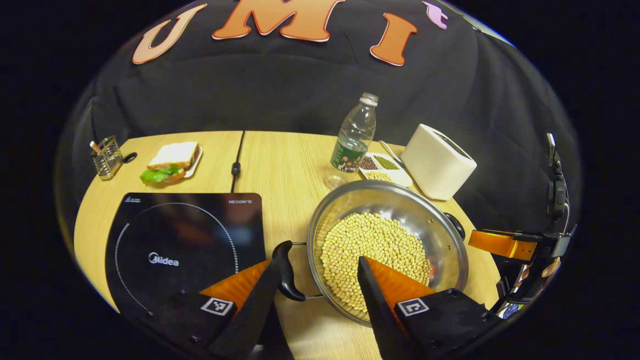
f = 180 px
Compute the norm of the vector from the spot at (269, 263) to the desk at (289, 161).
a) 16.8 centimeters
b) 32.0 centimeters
b
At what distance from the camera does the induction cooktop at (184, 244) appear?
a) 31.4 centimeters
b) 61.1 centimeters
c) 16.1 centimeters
c
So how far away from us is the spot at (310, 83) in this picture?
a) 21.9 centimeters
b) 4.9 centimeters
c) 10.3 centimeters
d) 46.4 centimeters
d
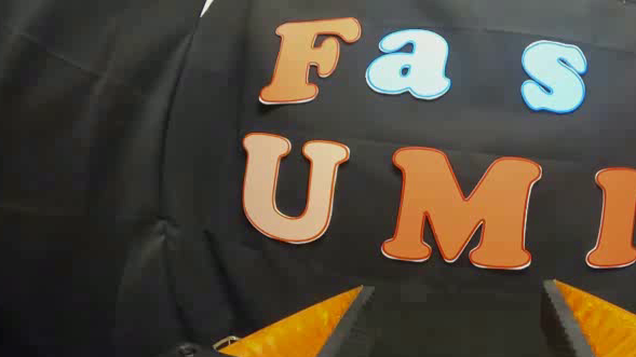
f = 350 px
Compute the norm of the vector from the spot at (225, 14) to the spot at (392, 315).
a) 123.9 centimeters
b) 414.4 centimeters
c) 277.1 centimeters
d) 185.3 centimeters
a
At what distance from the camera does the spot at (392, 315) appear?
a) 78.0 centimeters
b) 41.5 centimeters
a
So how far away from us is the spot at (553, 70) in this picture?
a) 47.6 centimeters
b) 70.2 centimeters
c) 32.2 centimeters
b
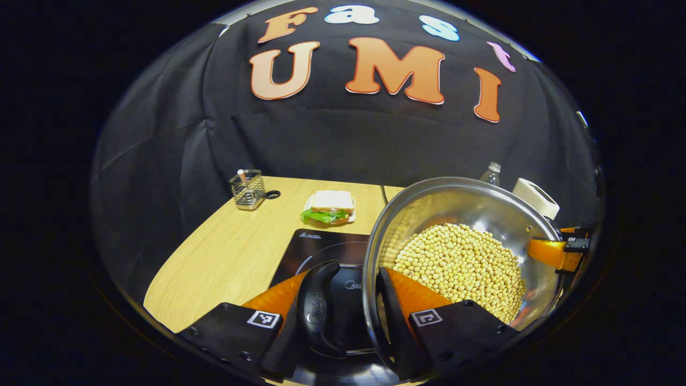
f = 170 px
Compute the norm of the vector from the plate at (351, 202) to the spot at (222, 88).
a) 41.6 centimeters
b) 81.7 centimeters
b
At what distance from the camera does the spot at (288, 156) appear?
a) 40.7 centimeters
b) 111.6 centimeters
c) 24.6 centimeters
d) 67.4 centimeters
d
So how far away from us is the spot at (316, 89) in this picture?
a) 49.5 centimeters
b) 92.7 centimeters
a
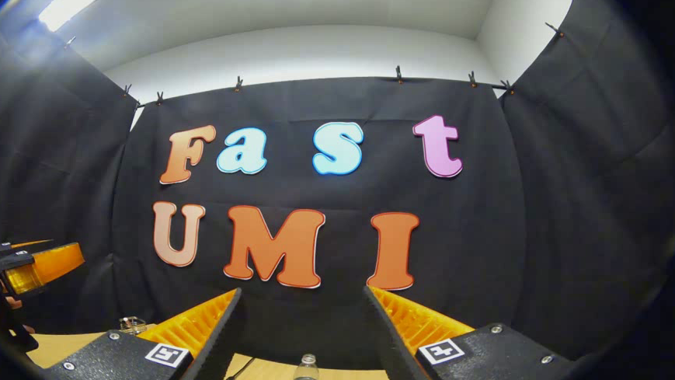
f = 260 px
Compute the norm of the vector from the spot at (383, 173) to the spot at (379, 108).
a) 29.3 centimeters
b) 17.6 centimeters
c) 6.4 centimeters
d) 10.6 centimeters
a
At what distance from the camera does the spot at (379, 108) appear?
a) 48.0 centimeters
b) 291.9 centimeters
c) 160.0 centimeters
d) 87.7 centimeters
d
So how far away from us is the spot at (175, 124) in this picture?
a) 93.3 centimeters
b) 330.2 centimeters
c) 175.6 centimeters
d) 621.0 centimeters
a
